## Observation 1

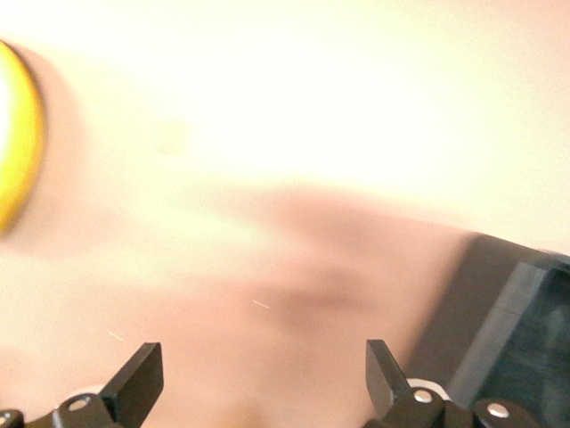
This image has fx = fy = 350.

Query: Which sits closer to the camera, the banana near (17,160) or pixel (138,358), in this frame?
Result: pixel (138,358)
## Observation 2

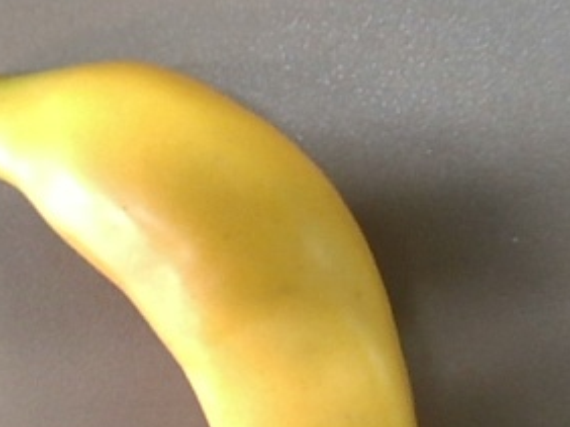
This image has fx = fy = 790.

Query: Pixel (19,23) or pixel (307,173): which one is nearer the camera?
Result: pixel (307,173)
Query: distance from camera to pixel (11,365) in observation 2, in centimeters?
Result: 15.9
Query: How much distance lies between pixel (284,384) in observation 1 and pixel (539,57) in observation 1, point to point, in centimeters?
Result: 33.0
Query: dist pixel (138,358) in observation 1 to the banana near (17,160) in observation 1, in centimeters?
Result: 25.2
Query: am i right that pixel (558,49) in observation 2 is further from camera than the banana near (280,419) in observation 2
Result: Yes
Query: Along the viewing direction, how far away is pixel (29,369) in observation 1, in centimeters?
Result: 34.1
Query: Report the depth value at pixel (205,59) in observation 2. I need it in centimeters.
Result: 15.1
